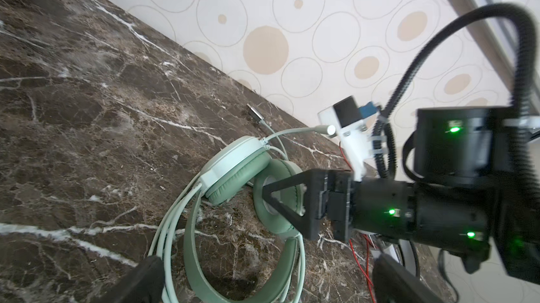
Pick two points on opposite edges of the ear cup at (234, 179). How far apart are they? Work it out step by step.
Actual size ≈ 9.9 cm
Edge pixels: (210, 201), (266, 152)
Size in the image = √((266 − 210)² + (201 − 152)²) = 74 px
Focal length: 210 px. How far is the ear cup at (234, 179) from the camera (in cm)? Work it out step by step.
Depth = focal length × actual size / size in the image = 210 × 9.9 / 74 = 28.1 cm
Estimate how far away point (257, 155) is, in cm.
29.9
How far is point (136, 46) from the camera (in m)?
0.39
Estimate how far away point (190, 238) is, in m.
0.24
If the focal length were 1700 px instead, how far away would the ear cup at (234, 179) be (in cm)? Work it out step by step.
Depth = focal length × actual size / size in the image = 1700 × 9.9 / 74 = 227.4 cm
